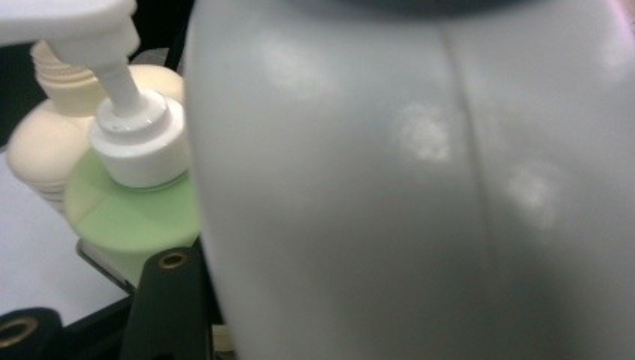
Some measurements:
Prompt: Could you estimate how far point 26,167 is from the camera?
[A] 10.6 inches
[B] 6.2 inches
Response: B

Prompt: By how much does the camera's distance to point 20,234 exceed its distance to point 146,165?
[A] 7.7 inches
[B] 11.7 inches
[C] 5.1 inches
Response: A

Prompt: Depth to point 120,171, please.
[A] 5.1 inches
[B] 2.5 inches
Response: A

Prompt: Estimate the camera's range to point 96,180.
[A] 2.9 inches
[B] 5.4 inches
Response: B

